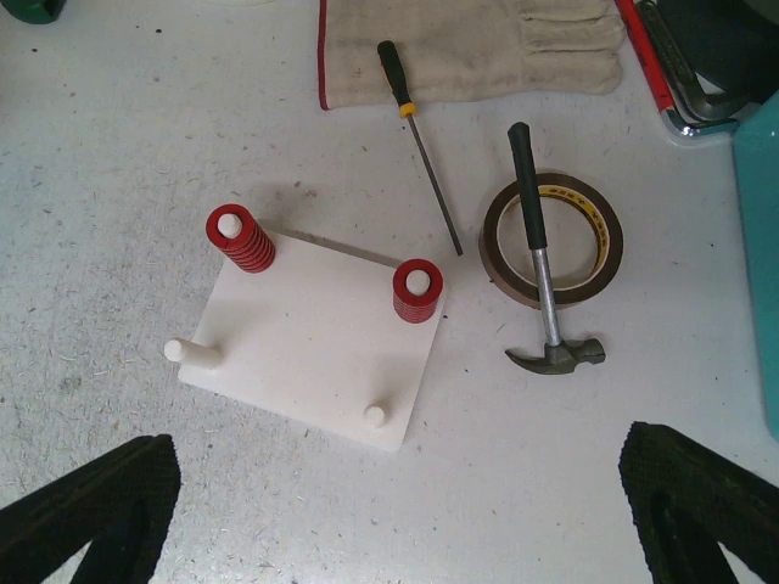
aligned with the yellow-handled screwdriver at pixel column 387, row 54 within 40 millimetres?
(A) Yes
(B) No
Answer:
B
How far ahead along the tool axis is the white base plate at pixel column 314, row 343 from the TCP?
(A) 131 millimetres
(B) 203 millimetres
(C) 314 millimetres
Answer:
B
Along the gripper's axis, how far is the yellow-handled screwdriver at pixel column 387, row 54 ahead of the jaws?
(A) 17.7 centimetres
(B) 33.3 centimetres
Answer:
B
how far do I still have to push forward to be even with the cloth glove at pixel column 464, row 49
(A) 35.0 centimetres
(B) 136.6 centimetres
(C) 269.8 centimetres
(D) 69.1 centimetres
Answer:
A
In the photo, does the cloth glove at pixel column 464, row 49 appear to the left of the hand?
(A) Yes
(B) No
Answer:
B
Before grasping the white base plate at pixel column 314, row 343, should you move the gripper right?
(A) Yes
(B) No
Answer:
B
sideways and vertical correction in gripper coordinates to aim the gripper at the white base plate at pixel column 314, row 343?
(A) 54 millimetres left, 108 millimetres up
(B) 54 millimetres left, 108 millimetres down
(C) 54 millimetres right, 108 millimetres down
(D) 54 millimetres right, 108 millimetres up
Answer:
B
